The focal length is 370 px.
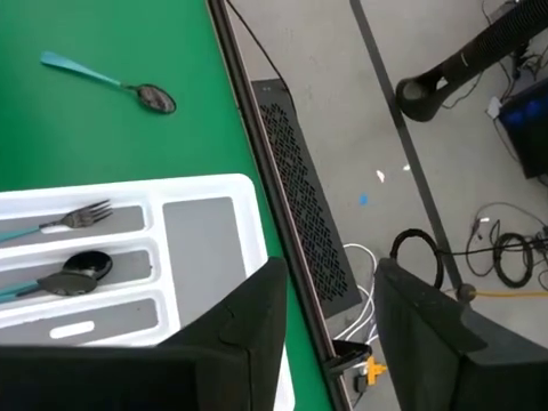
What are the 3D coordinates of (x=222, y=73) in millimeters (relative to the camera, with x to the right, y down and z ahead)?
(-79, -202, 570)

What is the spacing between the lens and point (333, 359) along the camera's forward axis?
0.499 m

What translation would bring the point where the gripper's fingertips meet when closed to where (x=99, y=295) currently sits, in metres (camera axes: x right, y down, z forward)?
(-0.213, 0.082, 0.318)

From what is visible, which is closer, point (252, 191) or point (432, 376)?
point (432, 376)

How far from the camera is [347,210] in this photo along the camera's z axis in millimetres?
1613

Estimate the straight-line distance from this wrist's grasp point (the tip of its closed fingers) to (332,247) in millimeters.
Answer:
786

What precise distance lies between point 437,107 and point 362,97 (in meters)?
0.402

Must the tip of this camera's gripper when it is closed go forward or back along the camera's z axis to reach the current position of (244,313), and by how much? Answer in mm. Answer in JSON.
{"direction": "back", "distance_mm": 39}

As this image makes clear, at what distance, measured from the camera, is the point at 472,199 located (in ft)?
6.238

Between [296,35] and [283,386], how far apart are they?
5.495ft

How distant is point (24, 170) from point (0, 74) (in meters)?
0.125

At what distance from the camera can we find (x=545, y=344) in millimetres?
1839

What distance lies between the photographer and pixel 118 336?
0.431m

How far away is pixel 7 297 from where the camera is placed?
404 mm

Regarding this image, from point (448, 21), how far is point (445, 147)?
0.887 meters

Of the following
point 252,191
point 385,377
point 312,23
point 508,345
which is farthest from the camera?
point 312,23

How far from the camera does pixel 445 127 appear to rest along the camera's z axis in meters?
1.964

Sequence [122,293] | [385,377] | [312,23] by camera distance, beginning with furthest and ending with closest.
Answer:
[312,23]
[385,377]
[122,293]

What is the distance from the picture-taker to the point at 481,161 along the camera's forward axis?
1999 millimetres

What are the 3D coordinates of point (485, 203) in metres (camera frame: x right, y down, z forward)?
(1.150, -0.009, 1.926)

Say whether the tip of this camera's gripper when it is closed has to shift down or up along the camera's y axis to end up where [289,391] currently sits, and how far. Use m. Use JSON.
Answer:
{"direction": "down", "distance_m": 0.209}

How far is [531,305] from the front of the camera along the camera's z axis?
6.133ft

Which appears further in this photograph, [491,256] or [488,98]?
[488,98]

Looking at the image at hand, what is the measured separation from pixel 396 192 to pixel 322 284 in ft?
3.407

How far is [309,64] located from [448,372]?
6.013 feet

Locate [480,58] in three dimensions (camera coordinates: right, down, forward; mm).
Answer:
(883, -629, 1519)

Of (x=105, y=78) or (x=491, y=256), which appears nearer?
(x=105, y=78)
